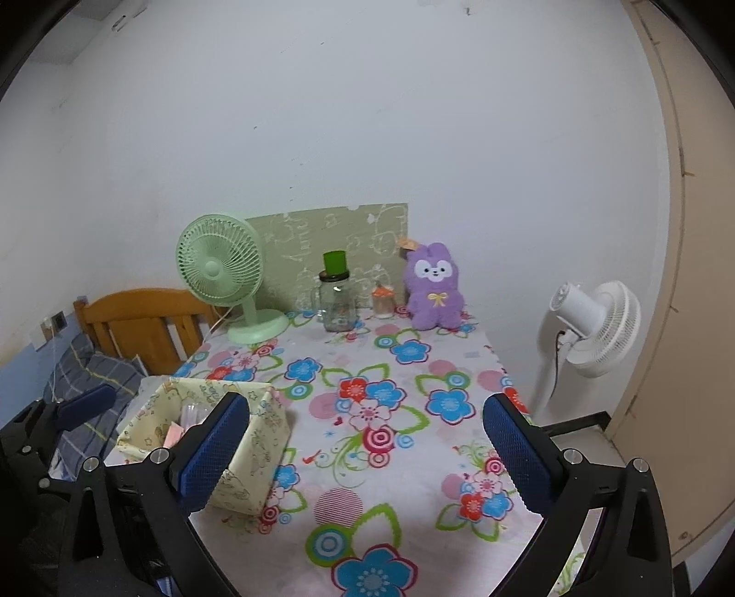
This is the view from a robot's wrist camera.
For the purple plush toy versus the green desk fan at pixel x=218, y=249, the deeper object is the purple plush toy.
The real-world width of the purple plush toy is close to 12.1 cm.
The camera is separated from the white fan at pixel x=603, y=322 by 55.0 cm.
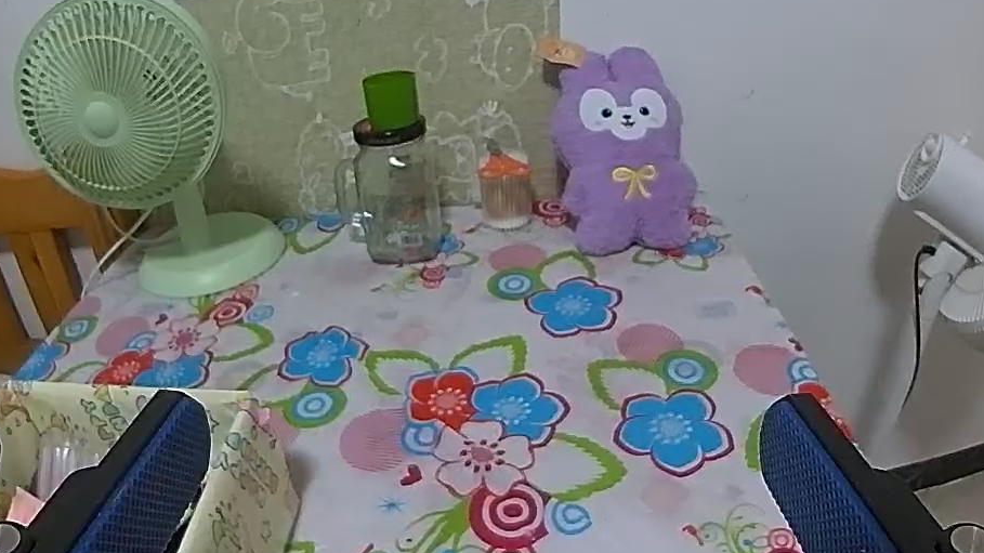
For the green desk fan versus the purple plush toy, the deeper object is the purple plush toy.
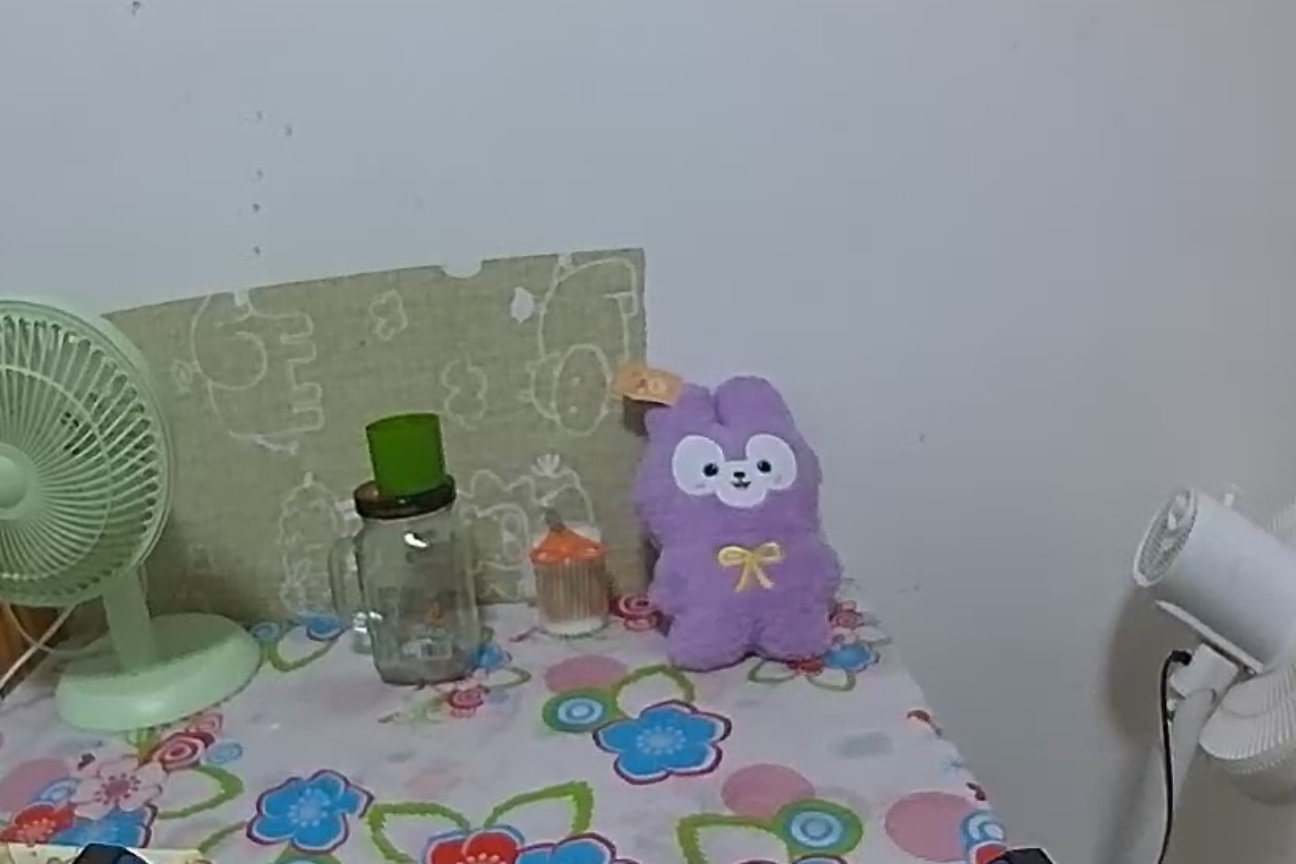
For the purple plush toy versus the green desk fan, the deeper object is the purple plush toy.
